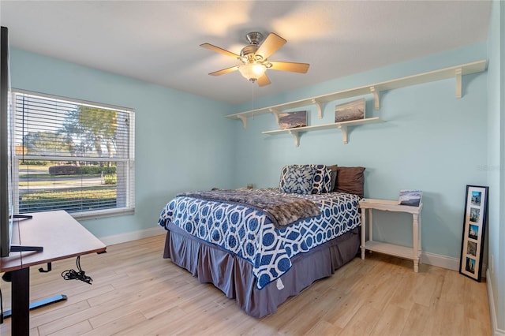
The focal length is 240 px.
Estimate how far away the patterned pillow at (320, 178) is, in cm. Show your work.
Endpoints: (323, 165), (320, 194)
True size ≈ 37.9 cm
Size in pixels = √((323 − 320)² + (194 − 165)²) = 29 px
Depth = focal length × true size ÷ size in pixels = 240 × 37.9 ÷ 29 = 313.7 cm
